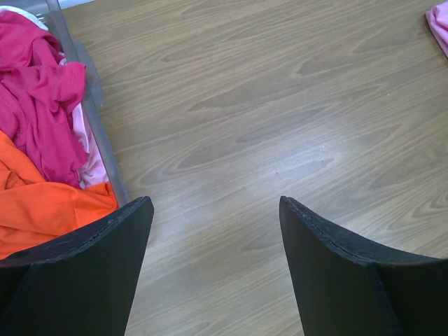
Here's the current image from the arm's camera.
forward distance from the fingertips along the gripper's axis to the cloth at column 40, row 90 - 7 inches
approach-axis distance from the gripper tips to the fabric at column 29, row 15 - 14 inches
the cloth at column 40, row 90 horizontal side vs hand - left
L/R offset from the fingertips to the fabric at column 29, row 15 - 11 inches left
